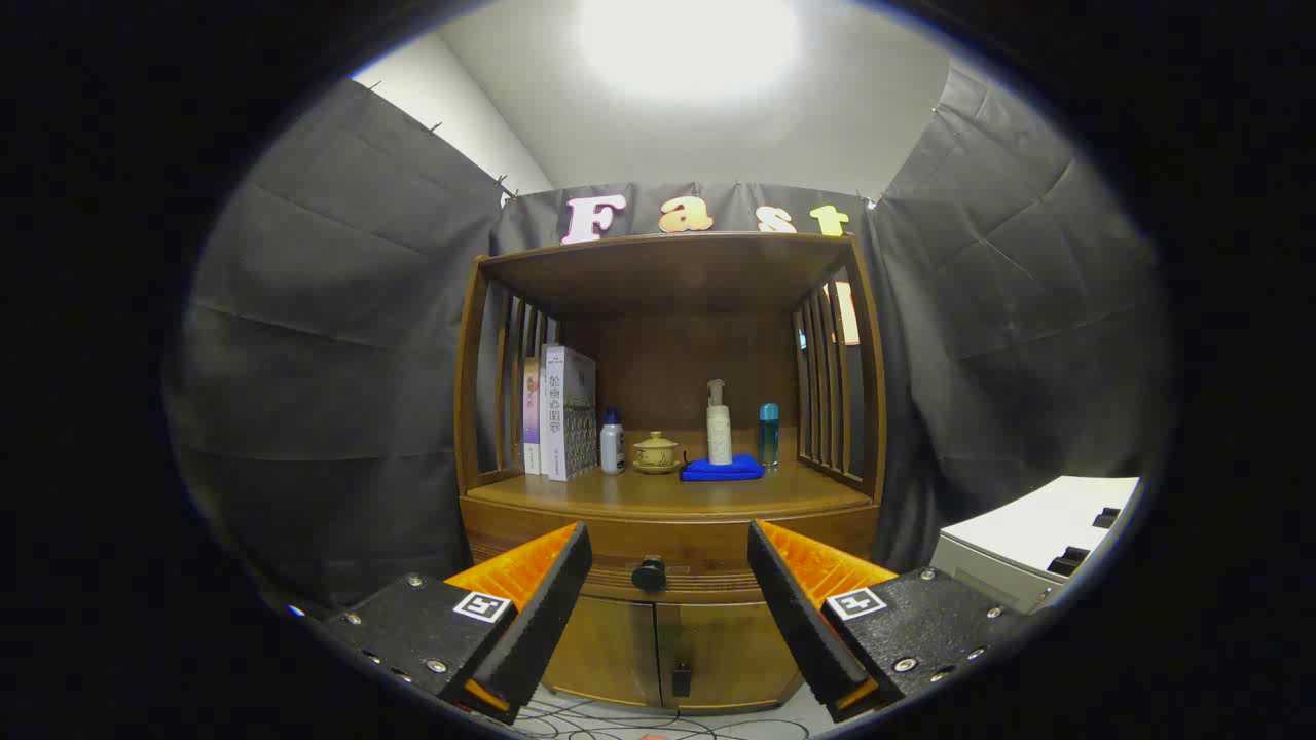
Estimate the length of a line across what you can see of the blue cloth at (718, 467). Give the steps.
Actual size: about 12.5 cm
Endpoints: (684, 469), (760, 466)
Size in pixels = sqrt((760 - 684)^2 + (469 - 466)^2) = 76 px
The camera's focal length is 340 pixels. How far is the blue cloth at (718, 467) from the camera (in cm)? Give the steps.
Distance from the camera = focal length * actual size / size in pixels = 340 * 12.5 / 76 = 55.9 cm
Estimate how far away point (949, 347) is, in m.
0.851
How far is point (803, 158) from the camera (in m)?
1.624
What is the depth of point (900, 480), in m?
1.015
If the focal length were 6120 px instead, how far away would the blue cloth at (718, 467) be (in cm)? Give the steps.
Distance from the camera = focal length * actual size / size in pixels = 6120 * 12.5 / 76 = 1006.6 cm
